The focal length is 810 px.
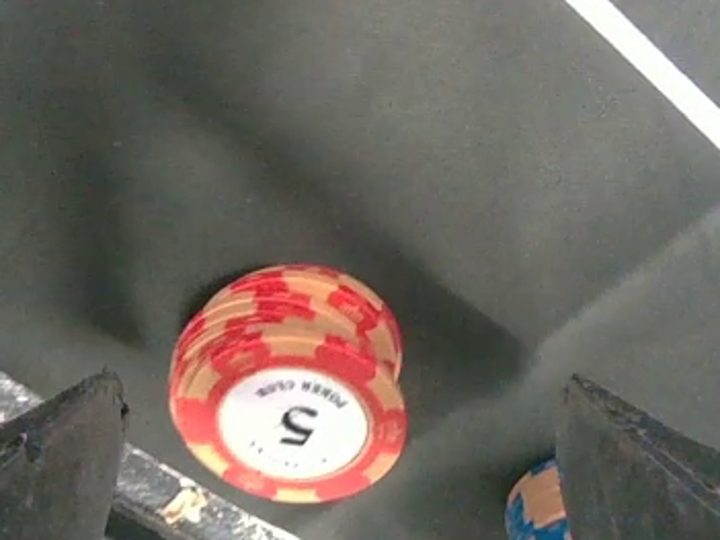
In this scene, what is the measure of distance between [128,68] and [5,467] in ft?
0.219

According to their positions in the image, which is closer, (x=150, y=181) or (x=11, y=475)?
(x=11, y=475)

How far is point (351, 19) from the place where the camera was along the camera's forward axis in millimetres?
126

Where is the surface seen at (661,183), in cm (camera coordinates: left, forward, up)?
(-5.2, 14.0, 1.5)

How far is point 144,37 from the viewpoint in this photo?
129 millimetres

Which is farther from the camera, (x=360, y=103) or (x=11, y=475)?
(x=360, y=103)

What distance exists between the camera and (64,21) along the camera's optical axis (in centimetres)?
12.8

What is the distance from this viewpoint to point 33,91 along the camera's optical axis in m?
0.134

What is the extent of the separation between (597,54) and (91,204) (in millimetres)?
91

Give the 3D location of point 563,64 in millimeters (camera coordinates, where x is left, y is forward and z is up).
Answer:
(-32, 129, 33)

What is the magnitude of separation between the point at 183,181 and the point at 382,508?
9.1 cm

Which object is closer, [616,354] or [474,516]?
[616,354]

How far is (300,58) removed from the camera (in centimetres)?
13.0

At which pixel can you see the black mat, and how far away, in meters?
(99, 35), 0.129 meters

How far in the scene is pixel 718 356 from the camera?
160mm

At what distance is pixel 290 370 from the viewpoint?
0.136m

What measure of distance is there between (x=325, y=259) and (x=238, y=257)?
16 millimetres

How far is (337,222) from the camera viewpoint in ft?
0.479
